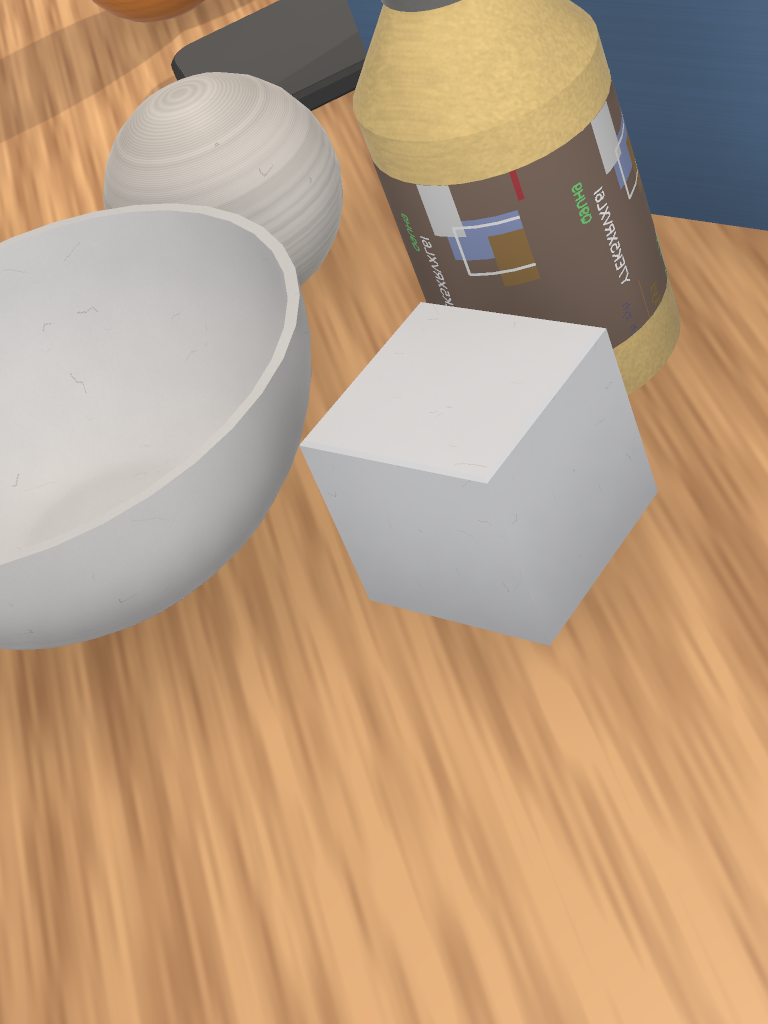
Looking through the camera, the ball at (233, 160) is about 21.5 inches away.
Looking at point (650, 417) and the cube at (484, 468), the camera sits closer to the cube at (484, 468).
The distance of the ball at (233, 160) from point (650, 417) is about 5.2 inches.
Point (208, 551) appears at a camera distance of 18.5 inches.
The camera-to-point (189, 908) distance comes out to 17.0 inches.
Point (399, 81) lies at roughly 18.3 inches from the camera.
